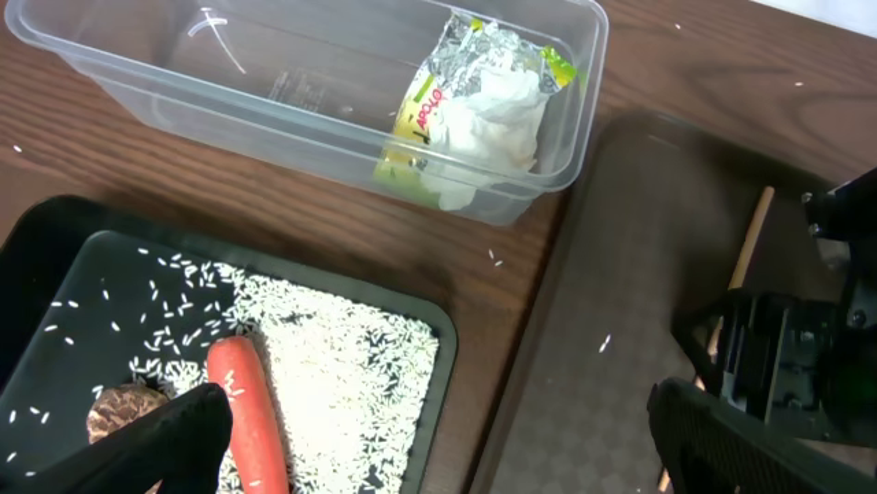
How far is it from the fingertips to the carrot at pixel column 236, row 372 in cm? 20.2 cm
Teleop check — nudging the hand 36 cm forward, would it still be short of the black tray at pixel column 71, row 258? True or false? false
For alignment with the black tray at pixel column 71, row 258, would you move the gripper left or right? left
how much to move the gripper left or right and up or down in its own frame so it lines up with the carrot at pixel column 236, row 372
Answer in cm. 11.8 cm to the left / 10.5 cm down
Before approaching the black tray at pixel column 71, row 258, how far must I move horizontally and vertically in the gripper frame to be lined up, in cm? 24.4 cm to the left / 6.2 cm down
